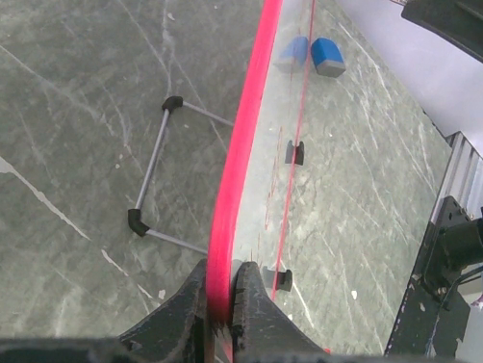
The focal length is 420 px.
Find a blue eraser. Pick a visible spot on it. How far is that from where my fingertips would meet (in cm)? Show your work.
Where the fingertips would meet: at (228, 269), depth ≈ 14.9 cm
Blue eraser: at (326, 58), depth ≈ 58.0 cm
Ahead = object depth − fingertip depth = 58.0 − 14.9 = 43.1 cm
Right of the fingertips ≈ 12.0 cm
Down from the fingertips ≈ -24.5 cm
Total distance = √(ahead² + right² + down²) = √(43.1² + 12.0² + (-24.5)²) = 51.0 cm
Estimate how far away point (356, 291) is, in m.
0.496
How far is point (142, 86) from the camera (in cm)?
40.3
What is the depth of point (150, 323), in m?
0.089
